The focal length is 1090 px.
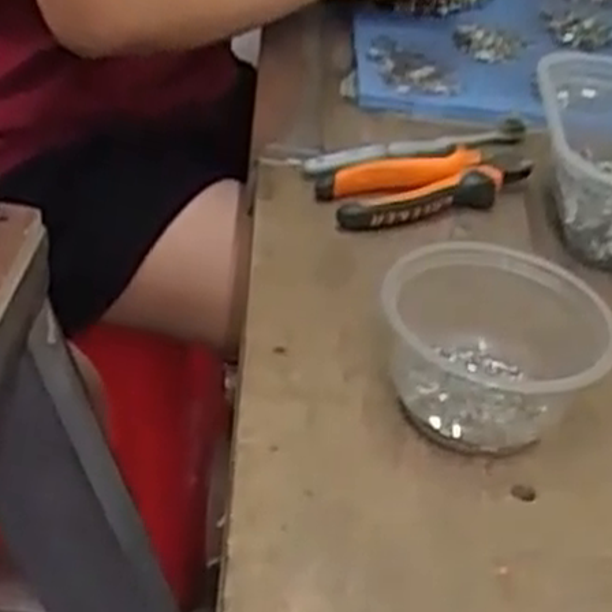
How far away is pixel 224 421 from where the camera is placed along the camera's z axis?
5.219ft

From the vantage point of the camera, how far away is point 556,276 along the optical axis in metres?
0.552

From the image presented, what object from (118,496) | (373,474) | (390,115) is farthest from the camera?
(118,496)

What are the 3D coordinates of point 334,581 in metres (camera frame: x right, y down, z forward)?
(0.012, 0.117, 0.460)

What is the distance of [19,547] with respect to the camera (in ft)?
2.891

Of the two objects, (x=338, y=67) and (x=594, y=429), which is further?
(x=338, y=67)

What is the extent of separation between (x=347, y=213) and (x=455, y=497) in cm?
22.7

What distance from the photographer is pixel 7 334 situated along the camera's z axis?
26.69 inches

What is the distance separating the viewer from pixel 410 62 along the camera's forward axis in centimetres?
82.2

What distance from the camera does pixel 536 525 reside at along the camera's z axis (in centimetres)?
49.5

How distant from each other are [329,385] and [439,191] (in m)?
0.187

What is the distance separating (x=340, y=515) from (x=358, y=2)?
53.8 cm

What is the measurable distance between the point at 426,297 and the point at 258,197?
6.74 inches

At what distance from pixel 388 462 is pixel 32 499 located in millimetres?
407

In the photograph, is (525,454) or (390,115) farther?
(390,115)

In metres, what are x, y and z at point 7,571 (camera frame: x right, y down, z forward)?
(-0.326, 0.292, 1.211)

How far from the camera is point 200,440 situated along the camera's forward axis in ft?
5.174

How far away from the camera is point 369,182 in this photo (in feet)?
2.284

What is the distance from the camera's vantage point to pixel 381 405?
1.798 feet

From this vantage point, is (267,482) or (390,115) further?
(390,115)

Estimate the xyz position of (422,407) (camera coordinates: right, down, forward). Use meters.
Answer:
(0.058, 0.050, 0.532)

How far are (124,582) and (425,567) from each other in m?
0.516

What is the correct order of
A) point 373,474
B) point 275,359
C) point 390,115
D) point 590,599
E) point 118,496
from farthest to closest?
point 118,496 → point 390,115 → point 275,359 → point 373,474 → point 590,599
